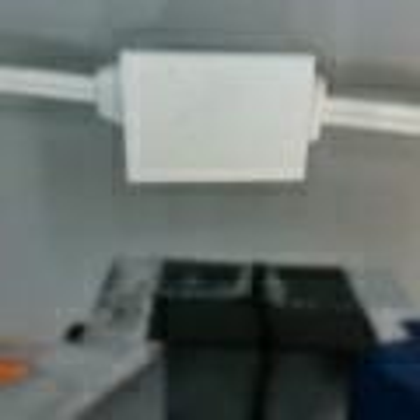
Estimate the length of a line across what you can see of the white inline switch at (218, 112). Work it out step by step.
Actual size ≈ 2.9 cm
Edges: (218, 54), (218, 180)
Apparent size = 180 - 54 = 126 px
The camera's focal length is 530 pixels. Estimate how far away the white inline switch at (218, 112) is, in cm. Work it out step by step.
Depth = focal length · actual size / apparent size = 530 · 2.9 / 126 = 12.2 cm
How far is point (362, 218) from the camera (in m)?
0.16
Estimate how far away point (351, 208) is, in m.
0.16
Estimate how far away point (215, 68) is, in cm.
11.9
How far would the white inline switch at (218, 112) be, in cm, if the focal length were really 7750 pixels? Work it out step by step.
Depth = focal length · actual size / apparent size = 7750 · 2.9 / 126 = 178.4 cm
